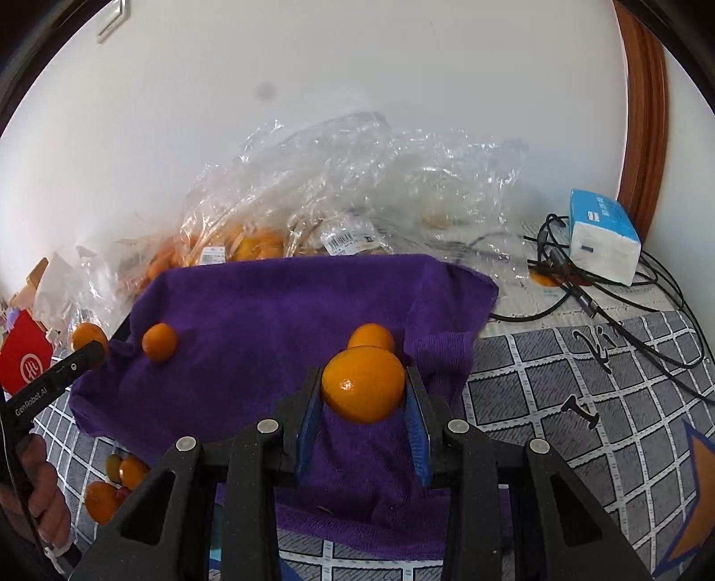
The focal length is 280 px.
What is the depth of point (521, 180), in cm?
31.3
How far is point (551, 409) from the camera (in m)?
0.138
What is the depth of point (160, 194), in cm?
35.0
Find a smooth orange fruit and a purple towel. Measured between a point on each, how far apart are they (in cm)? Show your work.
Smooth orange fruit: at (363, 380), depth ≈ 9.7 cm
Purple towel: at (251, 325), depth ≈ 24.0 cm
Difference across the image ≈ 10.3 cm
Depth difference = 24.0 − 9.7 = 14.3 cm
Straight-line distance = √(difference across the image² + depth difference²) = √(10.3² + 14.3²) = 17.6 cm
